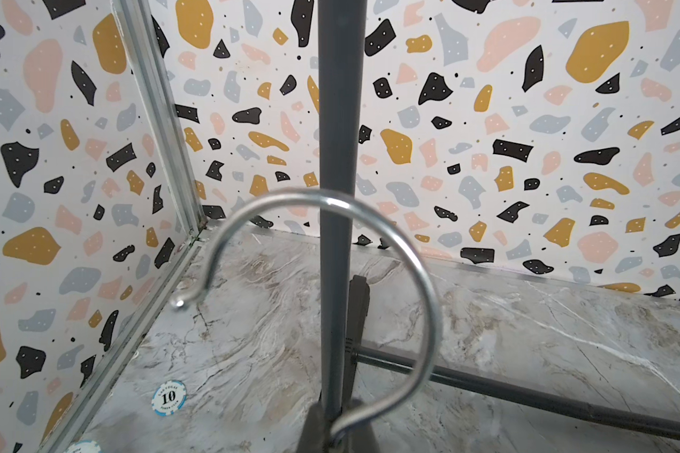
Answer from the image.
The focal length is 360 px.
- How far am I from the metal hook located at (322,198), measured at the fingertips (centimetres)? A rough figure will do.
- 6 centimetres
